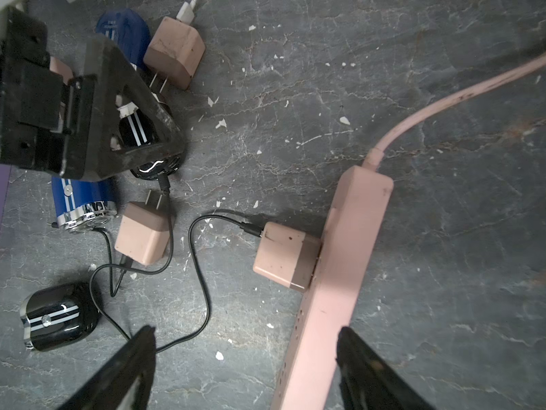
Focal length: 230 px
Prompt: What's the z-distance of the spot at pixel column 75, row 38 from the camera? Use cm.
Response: about 24.3 cm

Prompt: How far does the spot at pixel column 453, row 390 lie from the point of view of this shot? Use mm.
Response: about 190 mm

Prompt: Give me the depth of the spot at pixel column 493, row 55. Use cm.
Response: about 19.8 cm

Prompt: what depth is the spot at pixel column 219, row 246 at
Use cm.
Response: about 21.3 cm

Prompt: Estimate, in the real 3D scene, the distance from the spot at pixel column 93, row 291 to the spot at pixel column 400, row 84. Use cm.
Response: about 34.1 cm

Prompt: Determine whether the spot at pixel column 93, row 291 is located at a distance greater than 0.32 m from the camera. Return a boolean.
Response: false

